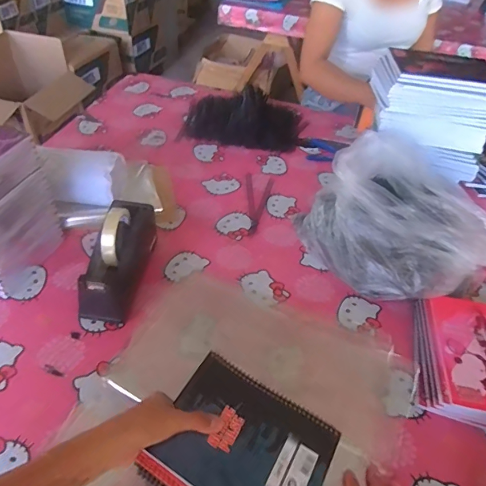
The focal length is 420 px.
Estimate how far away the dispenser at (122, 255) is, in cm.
70.0
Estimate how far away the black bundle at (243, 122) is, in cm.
112.7
